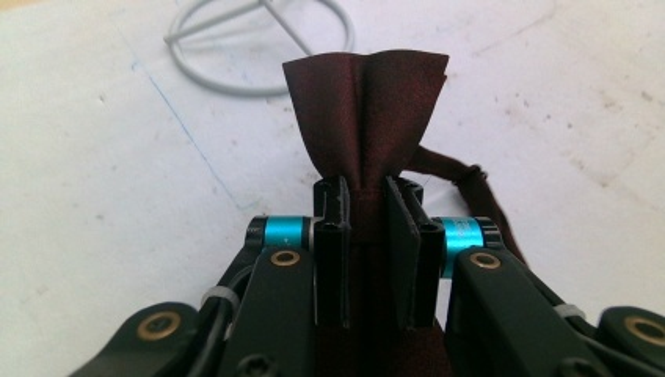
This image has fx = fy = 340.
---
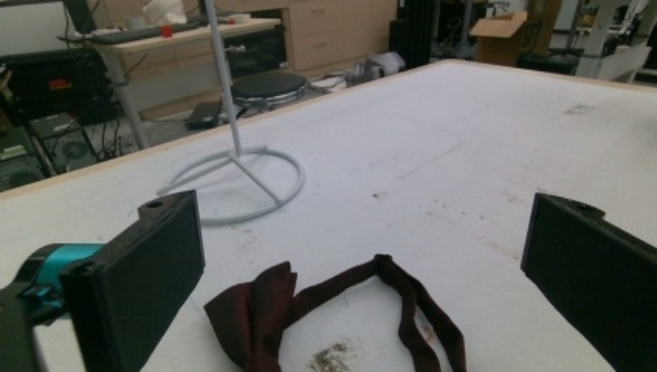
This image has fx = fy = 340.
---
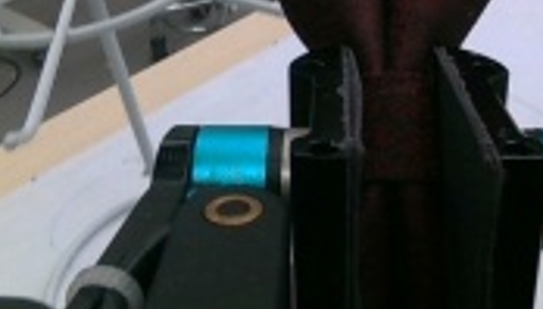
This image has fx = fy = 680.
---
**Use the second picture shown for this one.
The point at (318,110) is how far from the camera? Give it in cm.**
50.4 cm.

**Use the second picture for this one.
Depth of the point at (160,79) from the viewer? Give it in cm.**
166.8 cm.

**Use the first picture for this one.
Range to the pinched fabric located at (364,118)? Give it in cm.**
11.4 cm.

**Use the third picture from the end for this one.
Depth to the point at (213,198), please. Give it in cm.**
18.6 cm.

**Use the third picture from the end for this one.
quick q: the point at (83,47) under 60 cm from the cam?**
Yes.

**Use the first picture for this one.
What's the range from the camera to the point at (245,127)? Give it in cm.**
21.3 cm.

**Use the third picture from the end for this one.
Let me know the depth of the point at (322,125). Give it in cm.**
11.1 cm.

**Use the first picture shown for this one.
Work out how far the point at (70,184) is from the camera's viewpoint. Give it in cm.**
18.6 cm.

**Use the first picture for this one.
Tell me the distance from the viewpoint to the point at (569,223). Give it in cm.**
18.9 cm.

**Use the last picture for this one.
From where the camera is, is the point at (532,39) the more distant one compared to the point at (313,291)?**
Yes.

